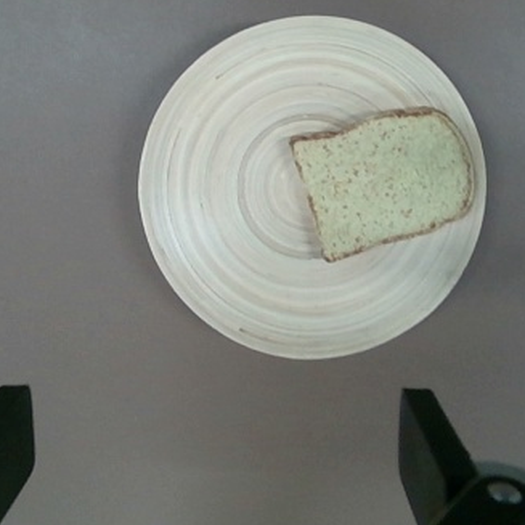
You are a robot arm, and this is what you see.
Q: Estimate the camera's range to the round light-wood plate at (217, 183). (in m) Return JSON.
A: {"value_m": 0.568}
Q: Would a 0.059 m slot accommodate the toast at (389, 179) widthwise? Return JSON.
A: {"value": false}
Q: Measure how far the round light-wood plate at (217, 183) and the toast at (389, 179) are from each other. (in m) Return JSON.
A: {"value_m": 0.153}
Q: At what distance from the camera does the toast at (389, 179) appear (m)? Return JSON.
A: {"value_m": 0.539}
